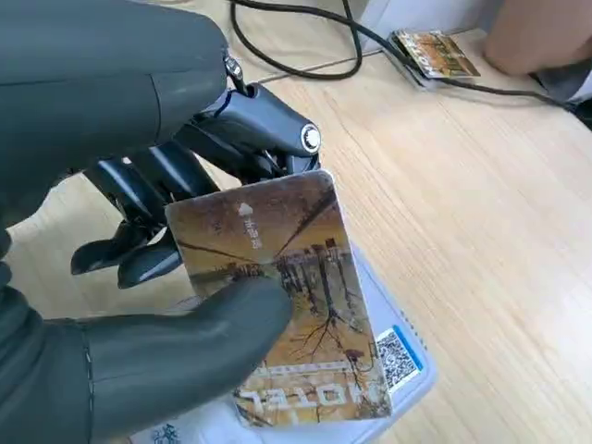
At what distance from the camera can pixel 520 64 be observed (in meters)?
0.382

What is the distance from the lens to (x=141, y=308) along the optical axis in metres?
0.195

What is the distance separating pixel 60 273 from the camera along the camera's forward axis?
0.630 feet

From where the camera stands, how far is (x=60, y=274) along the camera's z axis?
192 millimetres

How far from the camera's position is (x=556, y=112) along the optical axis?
0.400 metres

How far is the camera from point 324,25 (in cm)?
35.5

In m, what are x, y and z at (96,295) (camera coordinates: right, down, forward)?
(-0.098, 0.036, 0.192)

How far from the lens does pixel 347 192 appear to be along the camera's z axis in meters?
0.267

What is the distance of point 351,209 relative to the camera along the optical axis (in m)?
0.261

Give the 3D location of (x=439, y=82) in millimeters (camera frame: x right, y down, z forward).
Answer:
(132, -128, 366)
